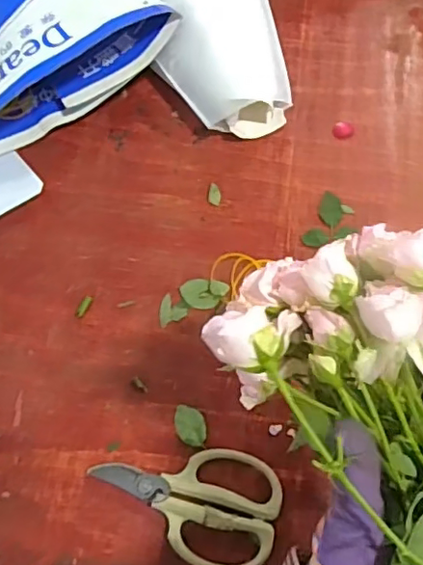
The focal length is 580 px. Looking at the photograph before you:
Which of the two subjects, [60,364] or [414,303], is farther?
[60,364]

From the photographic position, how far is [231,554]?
0.503 metres

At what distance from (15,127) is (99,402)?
12.80 inches

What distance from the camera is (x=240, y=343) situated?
279 mm

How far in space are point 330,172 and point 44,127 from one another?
0.323 meters

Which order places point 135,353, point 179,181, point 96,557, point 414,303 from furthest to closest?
point 179,181, point 135,353, point 96,557, point 414,303

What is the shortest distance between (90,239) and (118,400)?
0.542 ft

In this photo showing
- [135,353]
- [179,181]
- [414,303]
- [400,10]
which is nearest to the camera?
[414,303]

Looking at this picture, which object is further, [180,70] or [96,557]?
[180,70]

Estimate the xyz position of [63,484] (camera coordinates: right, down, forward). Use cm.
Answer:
(-12.8, 17.3, 52.9)

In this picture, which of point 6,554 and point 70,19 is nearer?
point 6,554

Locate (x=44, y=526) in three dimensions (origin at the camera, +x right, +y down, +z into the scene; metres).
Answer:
(-0.140, 0.204, 0.519)

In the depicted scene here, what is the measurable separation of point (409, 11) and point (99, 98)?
0.425 meters

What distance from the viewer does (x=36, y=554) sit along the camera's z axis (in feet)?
1.677

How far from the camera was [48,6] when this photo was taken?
61.1 cm

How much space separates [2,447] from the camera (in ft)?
1.773

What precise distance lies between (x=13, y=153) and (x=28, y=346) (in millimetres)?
222

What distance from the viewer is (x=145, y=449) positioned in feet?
1.748

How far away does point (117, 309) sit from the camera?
578mm

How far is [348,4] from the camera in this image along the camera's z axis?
729mm

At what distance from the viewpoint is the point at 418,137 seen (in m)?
0.654

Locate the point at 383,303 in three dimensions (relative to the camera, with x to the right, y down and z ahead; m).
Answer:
(0.078, 0.009, 0.260)

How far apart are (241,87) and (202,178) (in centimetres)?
10.9
